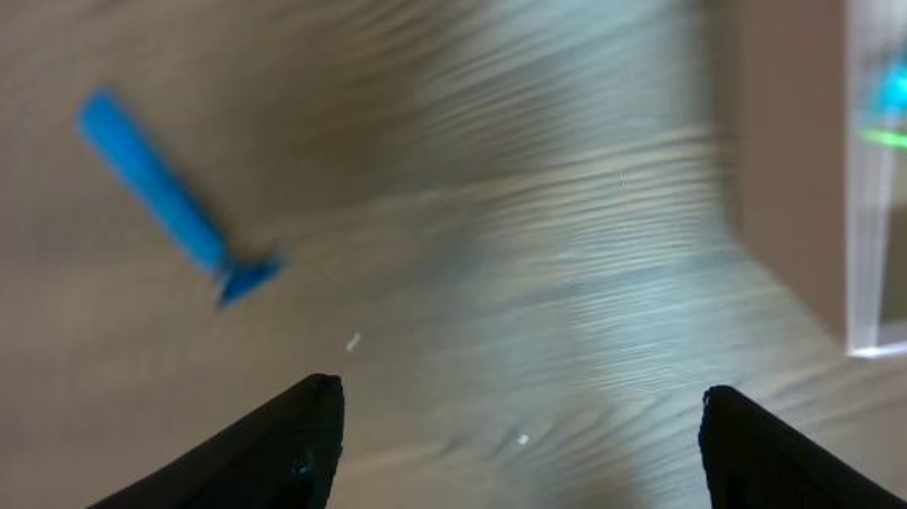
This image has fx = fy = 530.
- the blue razor near [113, 134] offset from gripper (L/R) (centimetres): left by 19.5
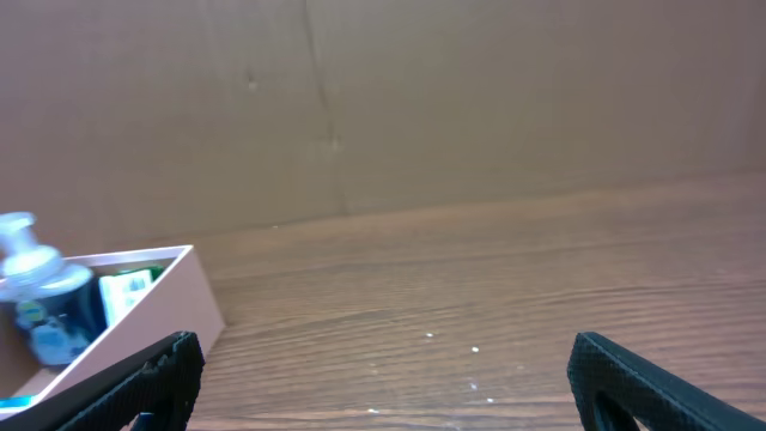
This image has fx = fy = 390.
- the bottle offset from gripper (L/R) (centimetres): left by 30.4
